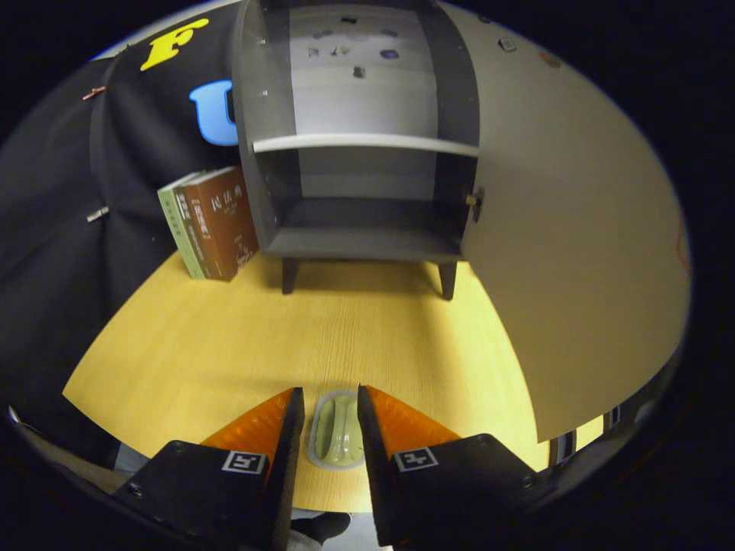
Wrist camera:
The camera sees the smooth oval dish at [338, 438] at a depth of 234 mm.
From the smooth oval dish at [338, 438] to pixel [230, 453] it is 232 mm.
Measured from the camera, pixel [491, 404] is 292 mm away.
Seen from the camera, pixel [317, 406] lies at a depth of 292 mm.
